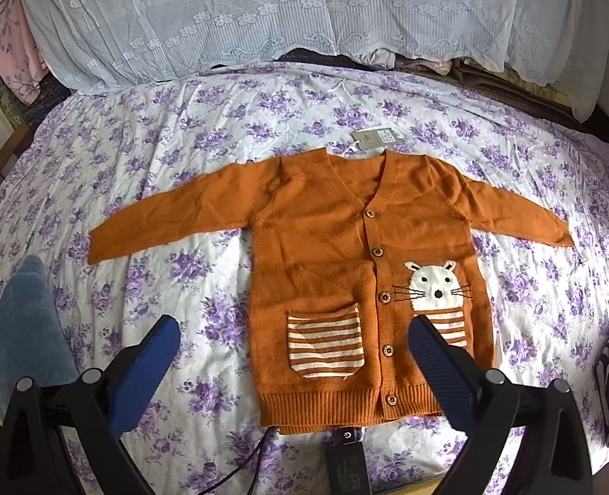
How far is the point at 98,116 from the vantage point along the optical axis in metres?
0.573

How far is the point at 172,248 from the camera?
0.344m

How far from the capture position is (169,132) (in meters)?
0.482

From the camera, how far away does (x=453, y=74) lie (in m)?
0.574

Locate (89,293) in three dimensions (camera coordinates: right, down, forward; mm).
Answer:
(-313, 70, 313)

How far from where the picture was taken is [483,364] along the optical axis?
0.829ft

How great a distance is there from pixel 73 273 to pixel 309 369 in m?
0.387

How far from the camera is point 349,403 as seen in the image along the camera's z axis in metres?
0.250

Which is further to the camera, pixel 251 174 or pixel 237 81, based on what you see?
pixel 237 81

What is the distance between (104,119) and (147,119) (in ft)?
0.679

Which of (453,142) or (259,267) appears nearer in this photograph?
(259,267)

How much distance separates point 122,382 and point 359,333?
25.1 centimetres

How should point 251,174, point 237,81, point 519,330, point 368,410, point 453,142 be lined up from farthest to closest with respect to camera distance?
point 237,81 → point 453,142 → point 251,174 → point 519,330 → point 368,410

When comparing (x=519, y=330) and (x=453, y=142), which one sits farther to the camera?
(x=453, y=142)

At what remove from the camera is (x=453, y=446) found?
0.718 feet

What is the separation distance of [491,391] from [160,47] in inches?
35.59

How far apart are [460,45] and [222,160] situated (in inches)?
24.90

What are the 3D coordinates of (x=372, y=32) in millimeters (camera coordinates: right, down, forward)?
(173, -521, 512)

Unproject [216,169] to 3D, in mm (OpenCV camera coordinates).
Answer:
(-141, -125, 419)

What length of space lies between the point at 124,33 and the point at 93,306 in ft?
2.454

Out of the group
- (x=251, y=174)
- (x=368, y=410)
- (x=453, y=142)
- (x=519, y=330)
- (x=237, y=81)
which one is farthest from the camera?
(x=237, y=81)

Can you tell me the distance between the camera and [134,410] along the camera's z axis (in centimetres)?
6.5

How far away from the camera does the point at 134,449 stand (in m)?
0.204
